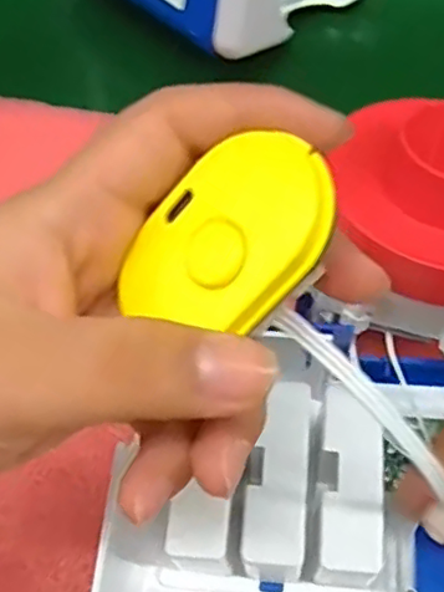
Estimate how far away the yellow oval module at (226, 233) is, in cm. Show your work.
Opposite edges: (288, 133), (131, 317)
Real size ≈ 5.1 cm
Size in pixels = sqrt((288 - 131)^2 + (317 - 133)^2) = 242 px
Focal length ≈ 710 px
Distance = focal length * real size / size in pixels = 710 * 5.1 / 242 = 15.0 cm
